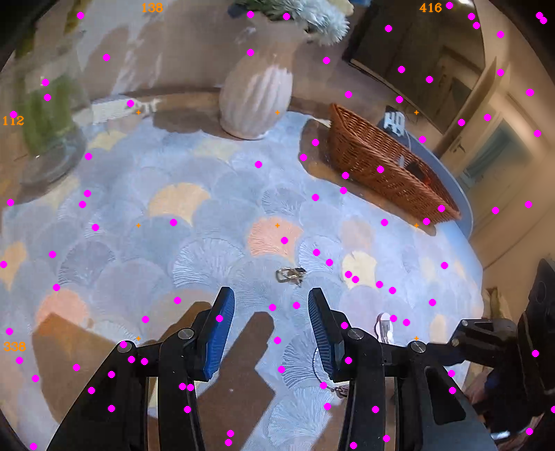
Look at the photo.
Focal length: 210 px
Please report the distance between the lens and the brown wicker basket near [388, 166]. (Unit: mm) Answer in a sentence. The estimated depth of the brown wicker basket near [388, 166] from the camera is 237 mm.
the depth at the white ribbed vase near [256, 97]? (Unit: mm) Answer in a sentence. The white ribbed vase near [256, 97] has a depth from the camera of 213 mm.
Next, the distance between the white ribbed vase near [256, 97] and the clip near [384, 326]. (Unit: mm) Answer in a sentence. The white ribbed vase near [256, 97] and the clip near [384, 326] sit about 282 mm from each other.
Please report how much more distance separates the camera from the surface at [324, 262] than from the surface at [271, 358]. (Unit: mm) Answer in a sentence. Measured from the camera, the surface at [324, 262] sits behind the surface at [271, 358] by 64 mm.
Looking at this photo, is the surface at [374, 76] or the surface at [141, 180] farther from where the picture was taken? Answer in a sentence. Seen from the camera, of the surface at [374, 76] and the surface at [141, 180] the further one is the surface at [374, 76].
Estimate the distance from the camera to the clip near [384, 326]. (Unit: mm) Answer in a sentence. The estimated depth of the clip near [384, 326] from the camera is 172 mm.
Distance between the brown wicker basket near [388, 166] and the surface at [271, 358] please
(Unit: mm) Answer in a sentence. The segment joining the brown wicker basket near [388, 166] and the surface at [271, 358] has a length of 253 mm.
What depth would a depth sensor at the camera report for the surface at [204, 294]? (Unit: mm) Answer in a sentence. The distance from the camera to the surface at [204, 294] is 142 mm.
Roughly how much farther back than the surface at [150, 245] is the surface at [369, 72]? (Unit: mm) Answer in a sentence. The camera's distance to the surface at [369, 72] is greater than its distance to the surface at [150, 245] by 128 mm.
